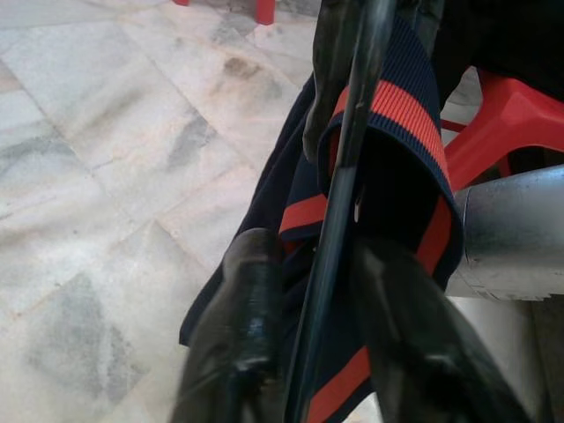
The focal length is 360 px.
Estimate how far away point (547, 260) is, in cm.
24.4
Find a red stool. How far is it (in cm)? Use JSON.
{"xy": [515, 118], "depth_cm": 63.2}
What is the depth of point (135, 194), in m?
0.843
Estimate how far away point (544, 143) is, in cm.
65.7
